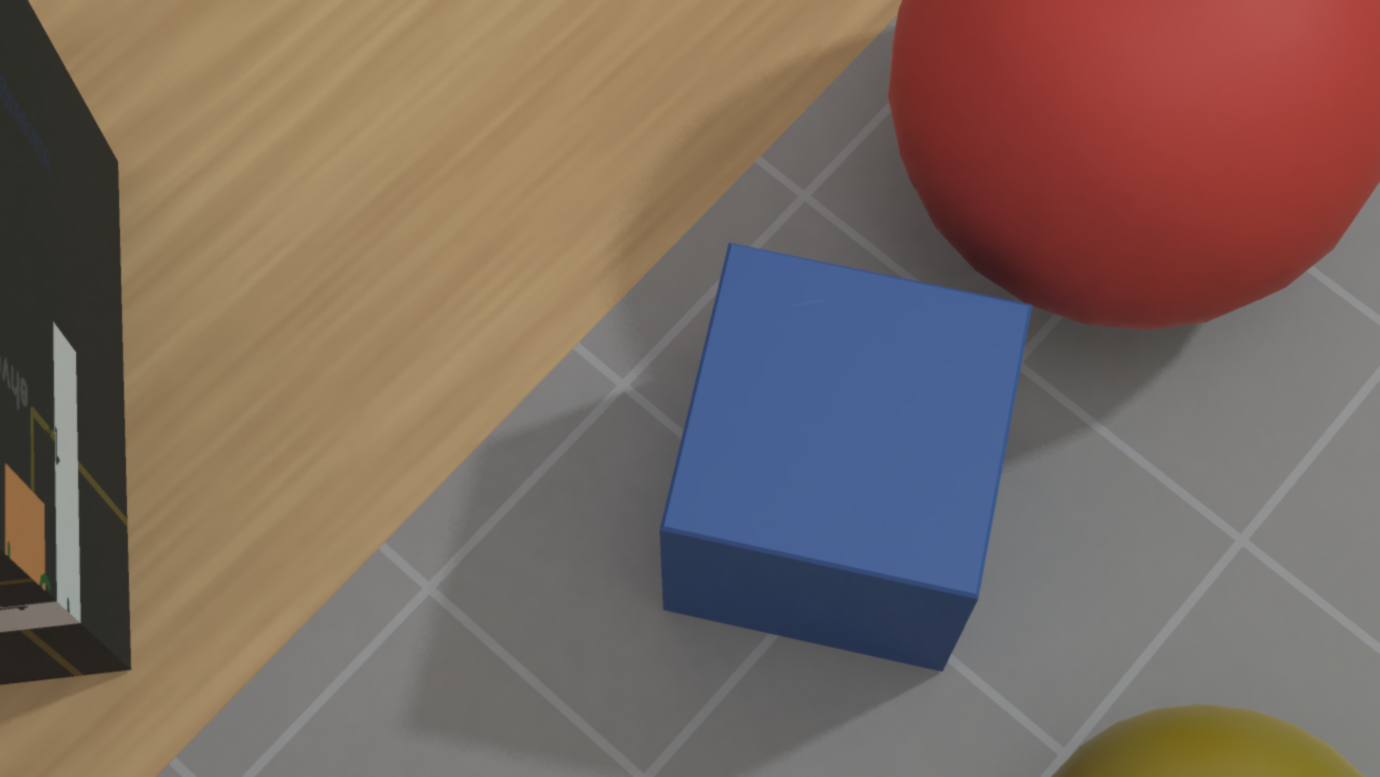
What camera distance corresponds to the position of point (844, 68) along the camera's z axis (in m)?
0.382

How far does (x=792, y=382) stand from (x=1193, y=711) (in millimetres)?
74

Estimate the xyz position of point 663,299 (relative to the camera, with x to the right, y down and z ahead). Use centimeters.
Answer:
(-0.5, -1.5, 36.6)

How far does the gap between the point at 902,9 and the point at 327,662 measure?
0.139 metres

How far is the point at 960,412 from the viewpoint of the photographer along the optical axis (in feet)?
1.014

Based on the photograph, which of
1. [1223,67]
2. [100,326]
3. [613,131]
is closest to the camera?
[1223,67]

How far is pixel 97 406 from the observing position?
33.9cm

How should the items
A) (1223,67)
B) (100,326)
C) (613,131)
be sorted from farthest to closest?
(613,131) > (100,326) > (1223,67)

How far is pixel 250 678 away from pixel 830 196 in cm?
12.9

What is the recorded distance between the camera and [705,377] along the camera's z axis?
1.020 feet

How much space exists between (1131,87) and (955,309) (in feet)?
0.135

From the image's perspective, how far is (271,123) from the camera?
37.9 centimetres

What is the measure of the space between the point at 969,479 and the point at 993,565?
0.155ft

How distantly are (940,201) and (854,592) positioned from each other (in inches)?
2.52

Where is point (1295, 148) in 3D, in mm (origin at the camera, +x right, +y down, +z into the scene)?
(87, -35, 305)

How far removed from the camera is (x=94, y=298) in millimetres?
345

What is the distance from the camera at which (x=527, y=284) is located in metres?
0.368

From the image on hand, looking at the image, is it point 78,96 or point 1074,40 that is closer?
point 1074,40

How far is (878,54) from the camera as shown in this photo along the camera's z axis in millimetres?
382

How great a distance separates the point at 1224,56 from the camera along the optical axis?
0.986 feet

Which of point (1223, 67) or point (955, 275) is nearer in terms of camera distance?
point (1223, 67)

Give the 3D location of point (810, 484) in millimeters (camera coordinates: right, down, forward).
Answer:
(17, 14, 305)
